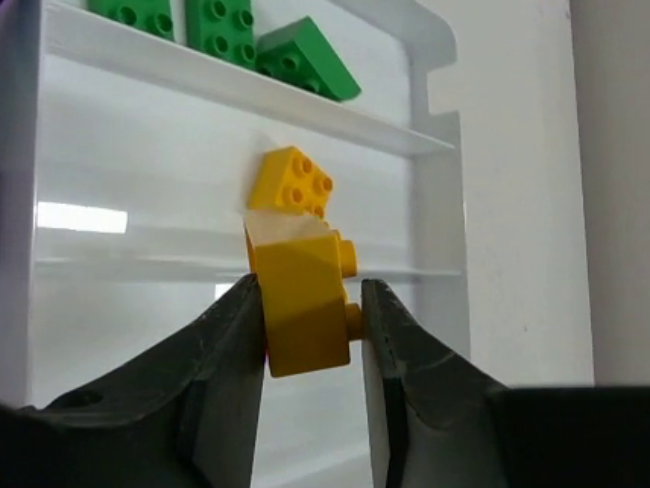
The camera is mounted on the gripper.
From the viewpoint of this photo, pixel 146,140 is 9.5 inches away.
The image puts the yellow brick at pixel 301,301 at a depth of 5.4 inches.
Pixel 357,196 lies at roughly 13.5 inches from the camera.
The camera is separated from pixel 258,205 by 10.8 inches.
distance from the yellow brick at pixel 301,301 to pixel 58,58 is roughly 5.7 inches
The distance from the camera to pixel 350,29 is 13.7 inches.
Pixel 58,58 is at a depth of 8.4 inches.
